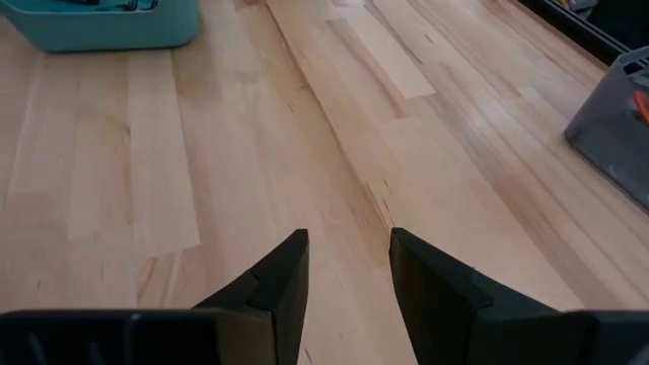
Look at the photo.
Q: Work out whether, in its camera frame, the gripper shifts up or down to point straight at the teal bin at [64, 25]. Tell me briefly.
A: Up, in its own frame.
Q: From the wrist camera view, is the teal bin at [64, 25] on the gripper's left side?
A: yes
Q: Advance the TCP 500 millimetres along its approach direction: would it remain short of the teal bin at [64, 25]?
A: no
